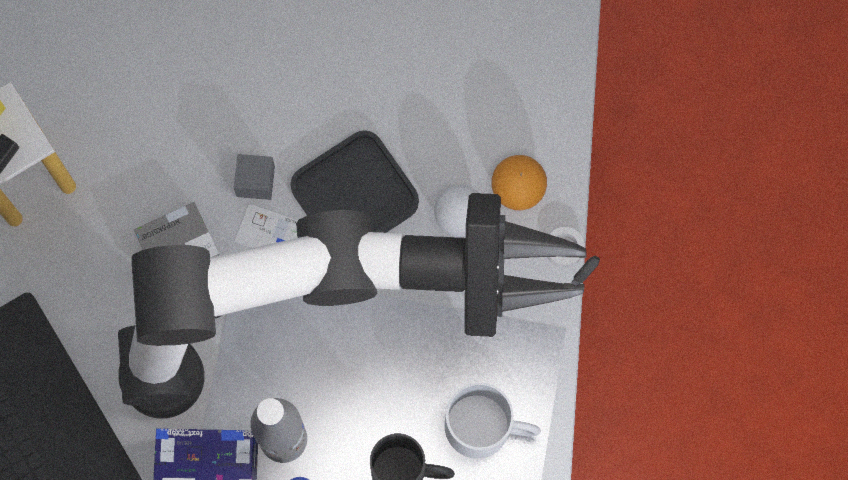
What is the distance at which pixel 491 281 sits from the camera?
6.196 ft

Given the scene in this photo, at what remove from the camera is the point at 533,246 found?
1874mm

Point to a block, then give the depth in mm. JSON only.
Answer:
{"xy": [254, 176], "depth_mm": 2268}

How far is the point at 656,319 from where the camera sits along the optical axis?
114.67 inches

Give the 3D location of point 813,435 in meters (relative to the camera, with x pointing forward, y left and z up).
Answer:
(2.870, -0.626, -0.314)

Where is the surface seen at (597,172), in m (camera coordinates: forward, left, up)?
(2.972, -0.289, 0.112)

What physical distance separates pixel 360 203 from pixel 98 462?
0.465m

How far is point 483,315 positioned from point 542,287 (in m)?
0.070

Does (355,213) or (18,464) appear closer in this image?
(355,213)

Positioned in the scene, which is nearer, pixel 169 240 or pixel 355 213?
pixel 355 213

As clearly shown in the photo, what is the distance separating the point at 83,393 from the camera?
2.232m

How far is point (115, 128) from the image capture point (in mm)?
2328

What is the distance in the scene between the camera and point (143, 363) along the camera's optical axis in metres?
2.023

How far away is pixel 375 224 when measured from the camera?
90.48 inches

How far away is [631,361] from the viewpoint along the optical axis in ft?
9.499

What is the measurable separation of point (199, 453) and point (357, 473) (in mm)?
204

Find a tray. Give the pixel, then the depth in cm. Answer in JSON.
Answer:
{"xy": [357, 182], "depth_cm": 231.1}

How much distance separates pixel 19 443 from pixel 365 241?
598 mm
